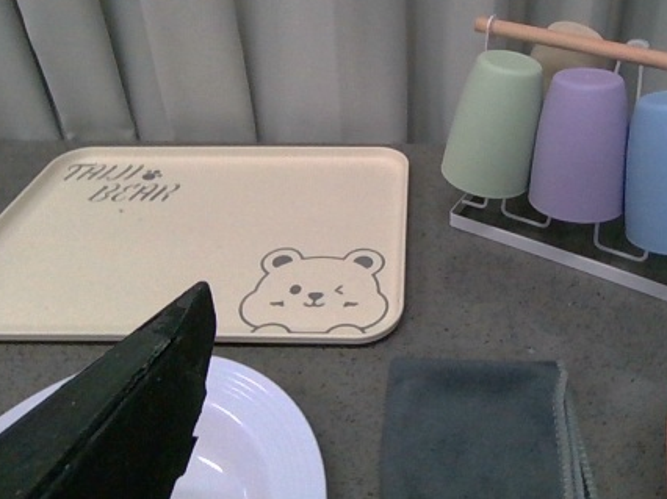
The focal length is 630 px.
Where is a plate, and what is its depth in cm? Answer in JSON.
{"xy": [254, 471], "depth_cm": 35.1}
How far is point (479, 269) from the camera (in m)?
0.523
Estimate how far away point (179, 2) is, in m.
0.617
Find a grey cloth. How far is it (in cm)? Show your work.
Position in the image: (479, 437)
Endpoints: (382, 442), (581, 442)
Size in the image = 581 - 382 = 199 px
Real size ≈ 11.8 cm
Distance from the camera = focal length × real size / size in the image = 630 × 11.8 / 199 = 37.4 cm
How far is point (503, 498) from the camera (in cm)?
34.2
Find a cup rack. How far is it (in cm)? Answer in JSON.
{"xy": [595, 249], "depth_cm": 52.3}
